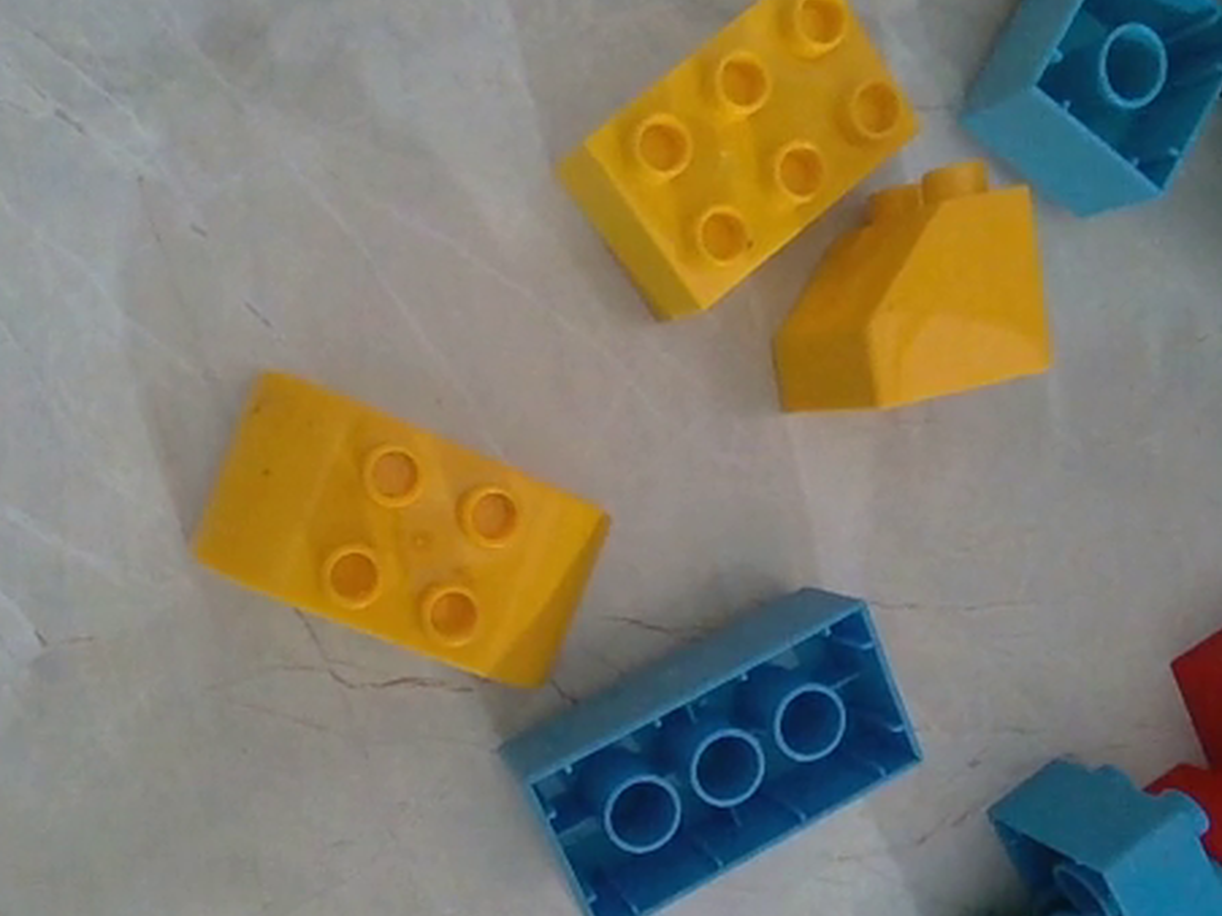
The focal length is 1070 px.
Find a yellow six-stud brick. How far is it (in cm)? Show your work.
Pixel: (743, 136)
Endpoints: (614, 250), (870, 45)
Apparent size = sqrt((870 - 614)^2 + (250 - 45)^2) = 328 px
Actual size ≈ 5.0 cm
Distance = focal length * actual size / apparent size = 1070 * 5.0 / 328 = 16.3 cm
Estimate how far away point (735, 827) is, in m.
0.182
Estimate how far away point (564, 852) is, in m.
0.181
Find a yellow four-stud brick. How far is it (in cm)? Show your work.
Pixel: (405, 529)
Endpoints: (224, 462), (577, 609)
Apparent size = sqrt((577 - 224)^2 + (609 - 462)^2) = 382 px
Actual size ≈ 6.1 cm
Distance = focal length * actual size / apparent size = 1070 * 6.1 / 382 = 17.1 cm
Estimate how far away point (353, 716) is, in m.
0.182
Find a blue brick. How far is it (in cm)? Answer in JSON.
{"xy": [716, 760], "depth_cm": 18.1}
